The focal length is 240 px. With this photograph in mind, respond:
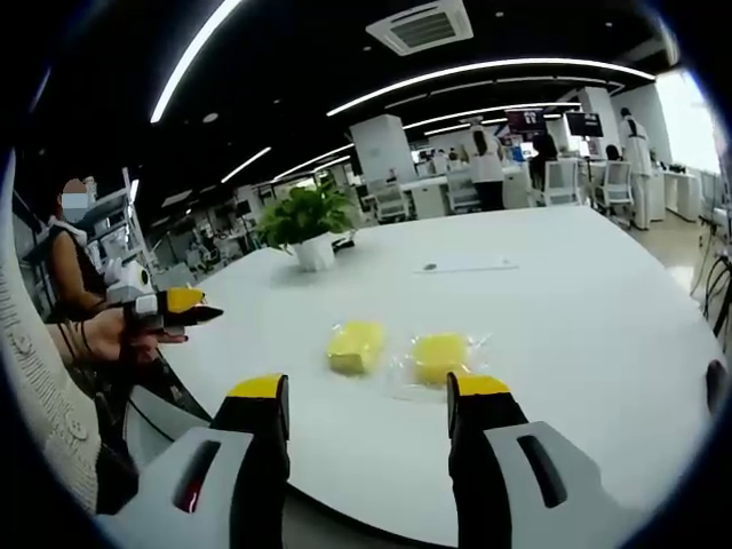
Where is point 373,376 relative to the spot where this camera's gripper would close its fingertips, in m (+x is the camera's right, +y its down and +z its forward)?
(-0.002, 0.112, 0.228)

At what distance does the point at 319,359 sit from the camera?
0.429 m

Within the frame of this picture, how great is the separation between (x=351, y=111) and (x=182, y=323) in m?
5.763

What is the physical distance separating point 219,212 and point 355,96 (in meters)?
4.382

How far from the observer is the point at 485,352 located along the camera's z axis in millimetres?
324

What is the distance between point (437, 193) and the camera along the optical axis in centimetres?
313.0

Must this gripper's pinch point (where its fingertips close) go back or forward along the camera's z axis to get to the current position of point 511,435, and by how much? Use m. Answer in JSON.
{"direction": "back", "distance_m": 0.078}

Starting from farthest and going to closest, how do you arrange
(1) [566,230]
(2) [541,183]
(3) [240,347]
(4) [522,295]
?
(2) [541,183] > (1) [566,230] > (3) [240,347] > (4) [522,295]

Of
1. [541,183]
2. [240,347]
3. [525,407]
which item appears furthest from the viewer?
[541,183]

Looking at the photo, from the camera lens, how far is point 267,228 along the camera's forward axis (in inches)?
33.78

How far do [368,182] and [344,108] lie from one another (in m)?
1.959

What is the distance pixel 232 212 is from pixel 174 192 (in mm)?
1756

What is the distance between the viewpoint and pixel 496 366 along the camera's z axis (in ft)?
0.953

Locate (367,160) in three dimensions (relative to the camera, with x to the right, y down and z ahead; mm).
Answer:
(11, -2727, 5556)

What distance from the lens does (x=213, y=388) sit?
1.314ft

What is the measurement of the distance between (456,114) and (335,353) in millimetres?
6857

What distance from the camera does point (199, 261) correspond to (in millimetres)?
4952

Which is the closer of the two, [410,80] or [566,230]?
[566,230]

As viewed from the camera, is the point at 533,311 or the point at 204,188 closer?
the point at 533,311

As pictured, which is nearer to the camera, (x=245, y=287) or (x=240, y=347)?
(x=240, y=347)

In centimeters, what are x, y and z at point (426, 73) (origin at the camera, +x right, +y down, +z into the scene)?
(97.5, -327.1, 293.3)

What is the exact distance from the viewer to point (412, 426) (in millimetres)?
252

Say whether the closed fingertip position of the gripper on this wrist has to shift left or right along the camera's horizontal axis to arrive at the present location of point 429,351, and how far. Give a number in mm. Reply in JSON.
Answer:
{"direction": "right", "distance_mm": 76}

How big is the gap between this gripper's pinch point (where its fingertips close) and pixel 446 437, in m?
0.187

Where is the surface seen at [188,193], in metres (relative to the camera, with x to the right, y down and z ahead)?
(-4.459, -1.914, 4.577)

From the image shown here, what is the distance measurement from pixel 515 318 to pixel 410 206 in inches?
129.89

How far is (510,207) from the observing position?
2.589m
